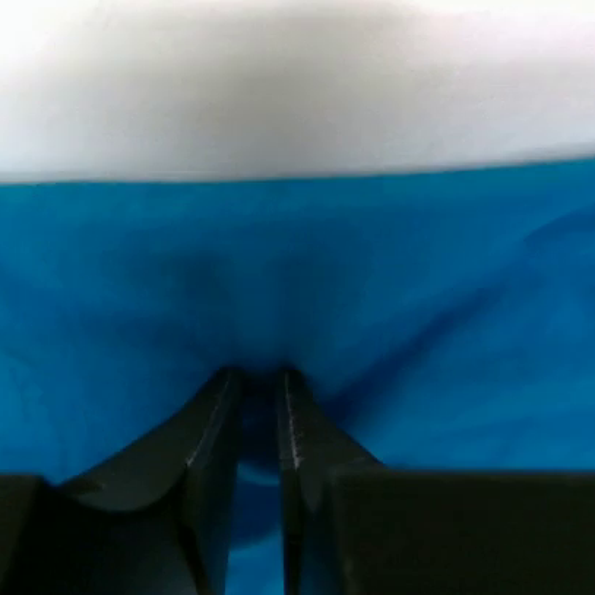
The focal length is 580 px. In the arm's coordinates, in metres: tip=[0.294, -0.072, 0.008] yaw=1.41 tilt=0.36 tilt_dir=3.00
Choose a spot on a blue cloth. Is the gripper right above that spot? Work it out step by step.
Blue cloth: at (550, 315)
Where the gripper would land: (257, 381)
Offset right in the picture ≈ 0.068 m
Offset up in the picture ≈ 0.023 m
Picture right, in the arm's axes = (cos(yaw), sin(yaw)) = (cos(1.41), sin(1.41)) = (0.160, 0.987)
Picture up, in the arm's axes = (-sin(yaw), cos(yaw)) = (-0.987, 0.160)
Move = offset right × picture right + offset up × picture up = 0.068 × (0.160, 0.987) + 0.023 × (-0.987, 0.160) = (-0.012, 0.071) m
Target = tip + move = (0.294, -0.072) + (-0.012, 0.071) = (0.282, -0.001) m
Length of the move = √((-0.012)² + 0.071²) = 0.072 m
Lined up (within 0.02 m)? 0.072 ≥ 0.02, so no
